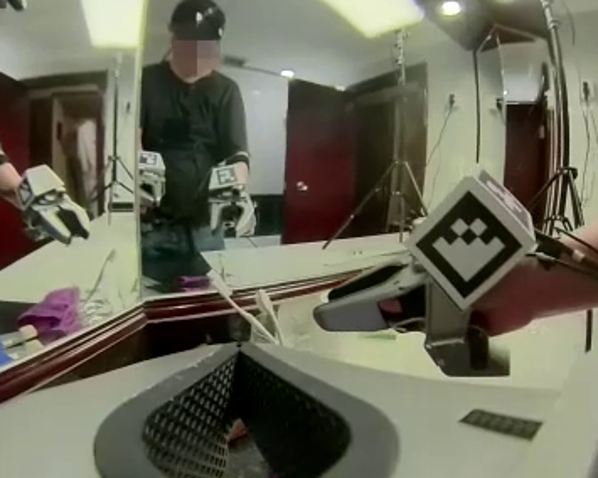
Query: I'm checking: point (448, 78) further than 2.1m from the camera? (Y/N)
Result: N
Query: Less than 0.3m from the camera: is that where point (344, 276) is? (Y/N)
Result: N
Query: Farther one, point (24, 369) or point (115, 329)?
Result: Point (115, 329)
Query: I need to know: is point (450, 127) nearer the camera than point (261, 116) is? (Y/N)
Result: Y
